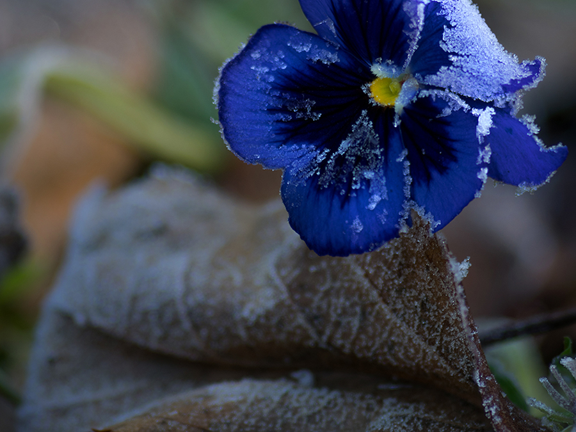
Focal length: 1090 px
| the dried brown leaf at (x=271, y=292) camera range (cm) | 16 |
